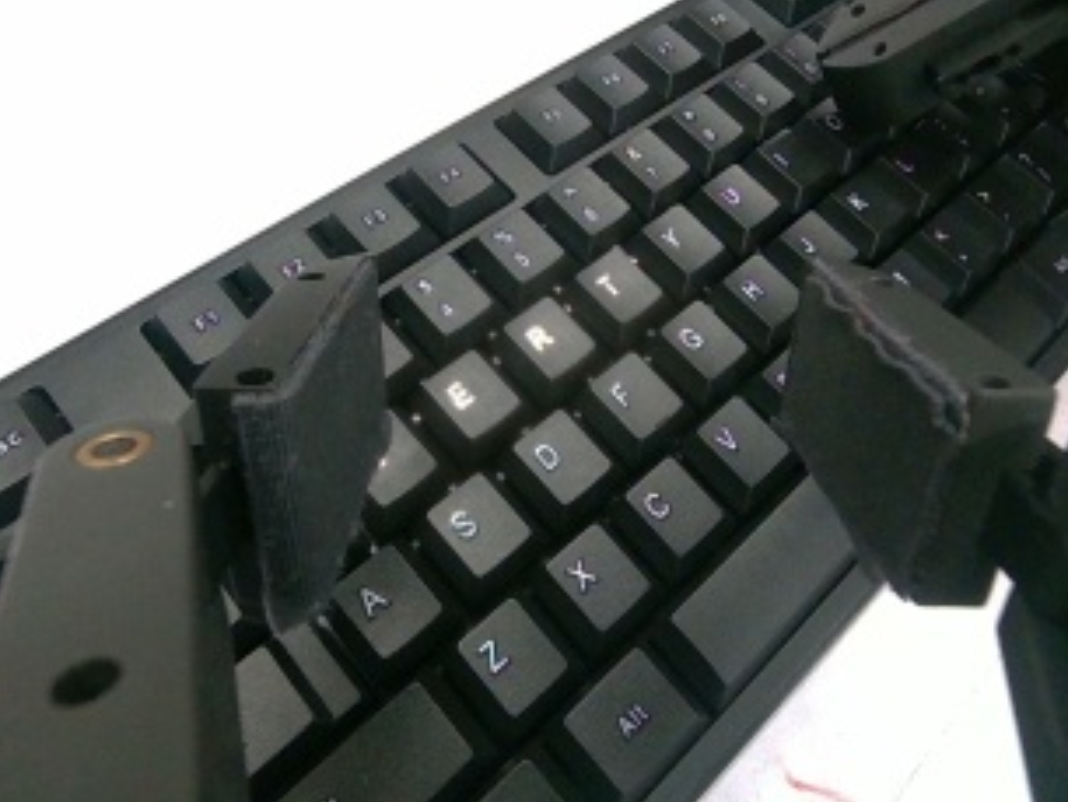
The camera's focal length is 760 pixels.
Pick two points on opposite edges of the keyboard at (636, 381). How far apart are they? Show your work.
Real span: about 13.0 cm
Opposite edges: (482, 110), (802, 673)
Apparent span = sqrt((802 - 482)^2 + (673 - 110)^2) = 648 px
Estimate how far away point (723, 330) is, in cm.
14.8
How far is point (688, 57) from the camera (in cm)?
18.0
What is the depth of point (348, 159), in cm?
18.3
